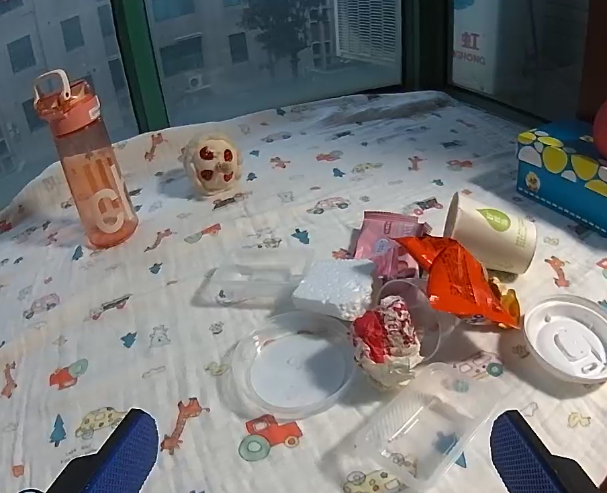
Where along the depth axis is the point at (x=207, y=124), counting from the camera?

Around 0.725 m.

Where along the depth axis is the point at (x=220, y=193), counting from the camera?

Around 0.577 m.

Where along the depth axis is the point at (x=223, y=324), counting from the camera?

Around 0.362 m.

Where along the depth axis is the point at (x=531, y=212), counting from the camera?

Around 0.457 m.

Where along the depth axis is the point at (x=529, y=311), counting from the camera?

Around 0.300 m.

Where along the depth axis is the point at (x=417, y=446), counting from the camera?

Around 0.240 m.

